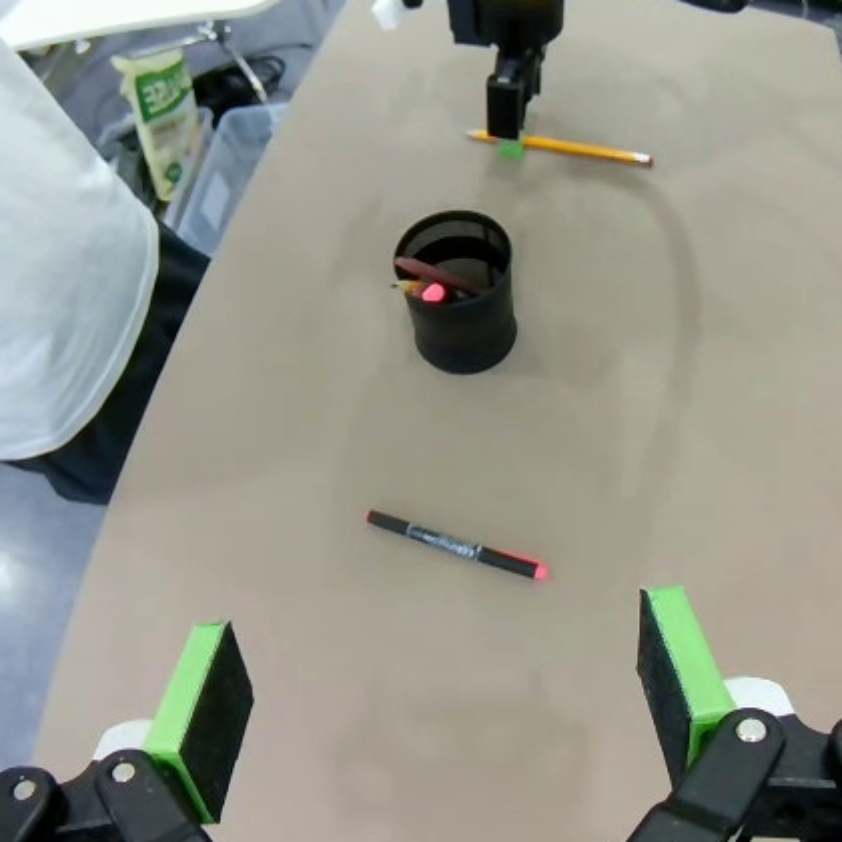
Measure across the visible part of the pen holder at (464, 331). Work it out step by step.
Actual span ≈ 12.3 cm
Opposite edges: (444, 214), (481, 370)
Apparent span = √((481 − 444)² + (370 − 214)²) = 160 px
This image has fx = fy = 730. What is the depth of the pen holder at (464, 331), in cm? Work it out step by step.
Depth = focal length × actual span ÷ apparent span = 730 × 12.3 ÷ 160 = 56.1 cm
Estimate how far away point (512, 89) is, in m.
0.55
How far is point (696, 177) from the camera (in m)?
0.62
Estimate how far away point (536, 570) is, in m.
0.49
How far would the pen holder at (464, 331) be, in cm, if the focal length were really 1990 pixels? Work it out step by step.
Depth = focal length × actual span ÷ apparent span = 1990 × 12.3 ÷ 160 = 153.0 cm
